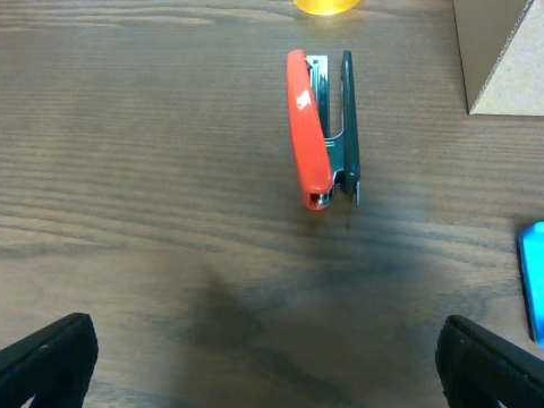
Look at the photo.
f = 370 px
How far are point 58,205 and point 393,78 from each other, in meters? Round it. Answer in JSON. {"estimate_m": 0.22}
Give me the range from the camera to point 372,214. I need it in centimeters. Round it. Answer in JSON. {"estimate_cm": 19}
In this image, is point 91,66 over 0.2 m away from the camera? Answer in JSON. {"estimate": true}
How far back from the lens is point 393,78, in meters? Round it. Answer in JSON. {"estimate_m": 0.23}
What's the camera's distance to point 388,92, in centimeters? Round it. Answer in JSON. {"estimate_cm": 23}
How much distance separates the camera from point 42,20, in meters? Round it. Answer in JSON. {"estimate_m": 0.30}
